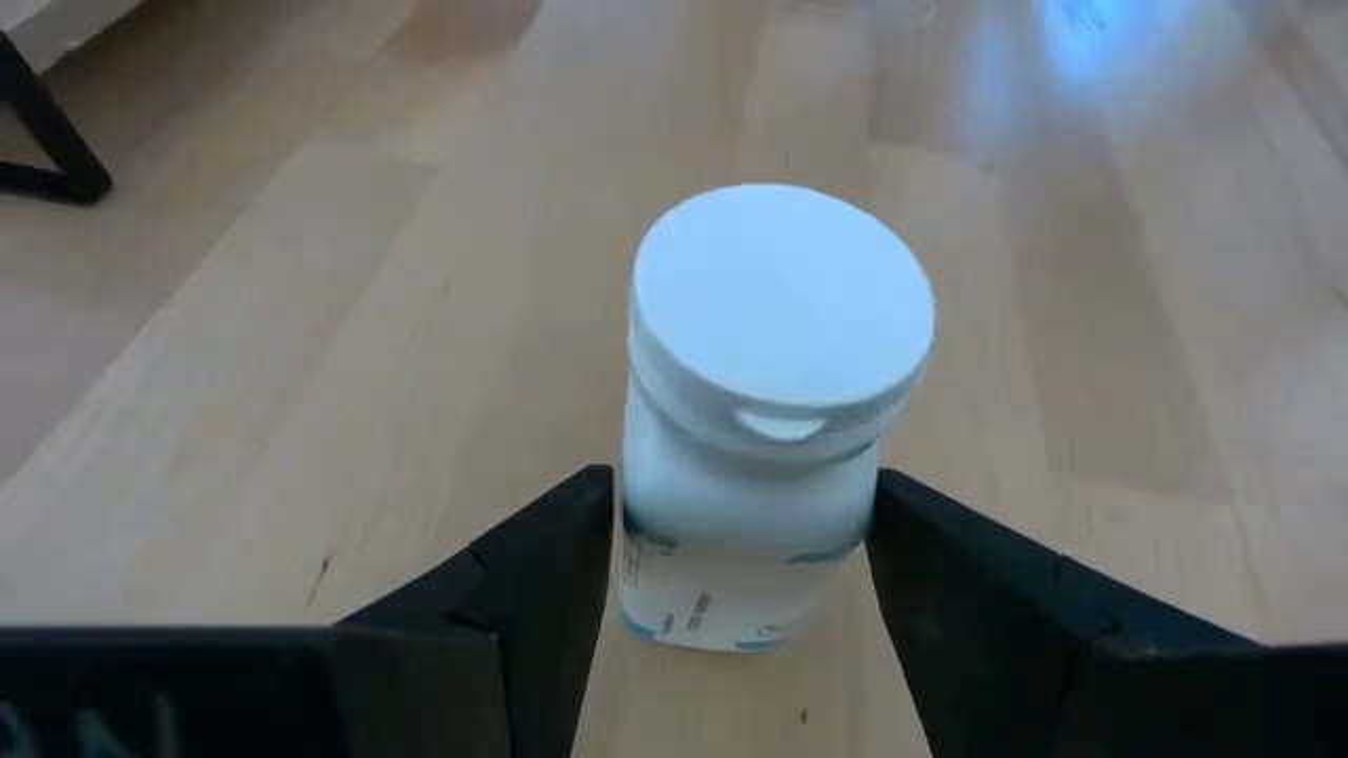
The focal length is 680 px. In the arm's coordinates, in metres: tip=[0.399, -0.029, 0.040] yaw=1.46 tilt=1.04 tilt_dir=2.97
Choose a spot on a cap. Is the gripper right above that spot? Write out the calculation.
Cap: at (784, 291)
Spot straight below the gripper: (743, 504)
Offset right in the image: about -0.001 m
Offset up in the image: about 0.008 m
Image right, in the arm's axes = (cos(yaw), sin(yaw)) = (cos(1.46), sin(1.46)) = (0.111, 0.994)
Image up, in the arm's axes = (-sin(yaw), cos(yaw)) = (-0.994, 0.111)
Move = offset right * image right + offset up * image up = -0.001 * (0.111, 0.994) + 0.008 * (-0.994, 0.111) = (-0.008, 0.000) m
Target = tip + move = (0.399, -0.029) + (-0.008, 0.000) = (0.391, -0.029) m
Length of the move = sqrt((-0.008)^2 + 0.000^2) = 0.008 m
Lined up (within 0.02 m)? 0.008 < 0.02, so yes
